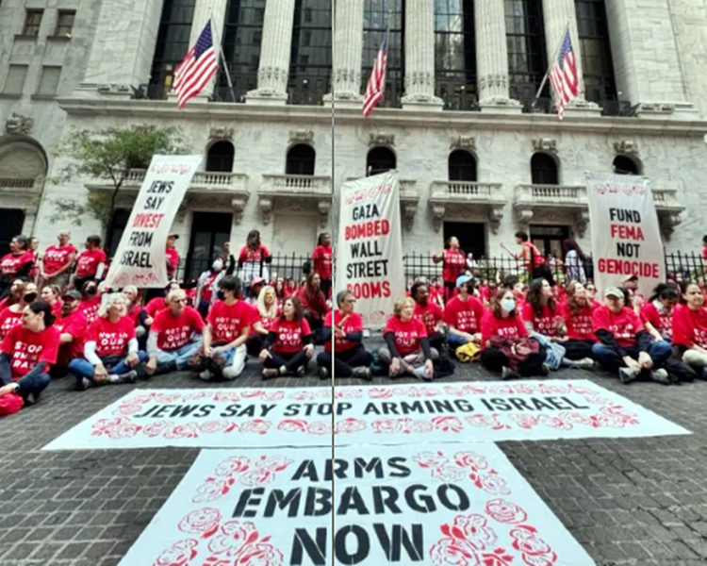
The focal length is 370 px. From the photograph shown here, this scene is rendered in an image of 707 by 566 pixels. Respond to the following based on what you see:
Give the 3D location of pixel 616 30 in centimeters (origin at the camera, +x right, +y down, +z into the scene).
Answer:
(1568, -1500, 2191)

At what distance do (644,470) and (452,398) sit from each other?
1951 millimetres

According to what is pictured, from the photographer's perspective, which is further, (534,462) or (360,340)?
(360,340)

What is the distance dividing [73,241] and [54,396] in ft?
54.9

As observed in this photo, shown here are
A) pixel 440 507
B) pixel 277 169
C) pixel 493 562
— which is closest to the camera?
pixel 493 562

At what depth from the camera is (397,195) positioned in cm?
554

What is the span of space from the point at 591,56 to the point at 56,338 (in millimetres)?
29839

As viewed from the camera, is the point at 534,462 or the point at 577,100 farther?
the point at 577,100

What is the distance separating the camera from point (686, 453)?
3.35 meters

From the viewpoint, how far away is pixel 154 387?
5410 mm

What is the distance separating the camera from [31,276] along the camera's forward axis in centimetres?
958

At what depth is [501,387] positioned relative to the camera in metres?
5.07

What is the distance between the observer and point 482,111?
19.8 m

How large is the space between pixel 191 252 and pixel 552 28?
23.3 metres

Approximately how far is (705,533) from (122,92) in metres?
25.8

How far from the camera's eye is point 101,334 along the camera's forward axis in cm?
591

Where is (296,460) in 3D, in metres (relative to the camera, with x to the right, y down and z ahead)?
(-0.49, 1.52, 3.14)

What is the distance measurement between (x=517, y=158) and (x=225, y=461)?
68.2 feet

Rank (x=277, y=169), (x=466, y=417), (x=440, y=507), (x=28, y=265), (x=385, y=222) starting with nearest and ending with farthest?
(x=440, y=507) → (x=466, y=417) → (x=385, y=222) → (x=28, y=265) → (x=277, y=169)

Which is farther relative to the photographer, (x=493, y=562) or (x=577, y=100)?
(x=577, y=100)

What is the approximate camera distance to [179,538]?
229 cm

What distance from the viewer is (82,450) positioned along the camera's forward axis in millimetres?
3539

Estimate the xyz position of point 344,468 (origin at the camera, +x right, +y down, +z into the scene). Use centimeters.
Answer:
(-7, 151, 301)
